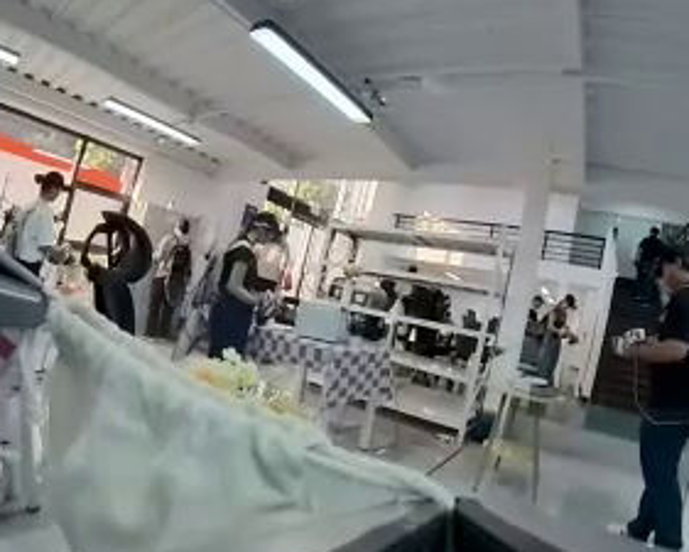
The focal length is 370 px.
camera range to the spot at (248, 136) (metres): 4.65
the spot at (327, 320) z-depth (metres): 2.53
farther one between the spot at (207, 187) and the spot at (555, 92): spot at (207, 187)
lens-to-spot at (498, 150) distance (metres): 3.43
